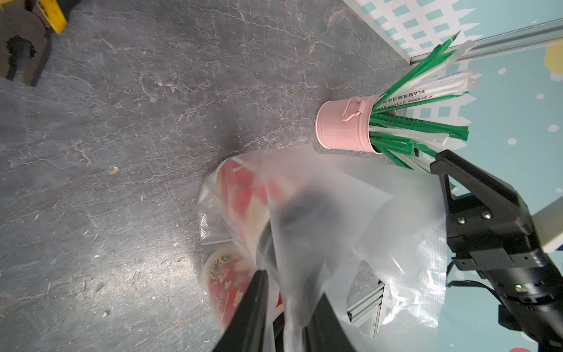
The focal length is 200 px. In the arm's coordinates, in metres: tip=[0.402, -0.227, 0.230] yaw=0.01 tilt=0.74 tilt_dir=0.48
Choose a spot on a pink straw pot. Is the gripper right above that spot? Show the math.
Pink straw pot: pixel (343, 116)
Where the gripper would land: (180, 191)
Gap right in the image: about 0.245 m
Gap up in the image: about 0.097 m
Image right, in the arm's axes = (cos(yaw), sin(yaw)) = (cos(0.01), sin(0.01)) = (1.000, 0.010)
Image up, in the arm's axes = (-sin(yaw), cos(yaw)) = (-0.010, 1.000)
Move = gap right * image right + gap up * image up = 0.245 * (1.000, 0.010) + 0.097 * (-0.010, 1.000) = (0.244, 0.099) m
New position = tip + move = (0.402, -0.227) + (0.244, 0.099) = (0.646, -0.128) m
Length of the move = sqrt(0.244^2 + 0.099^2) = 0.263 m
Lined up (within 0.02 m)? 0.263 >= 0.02, so no
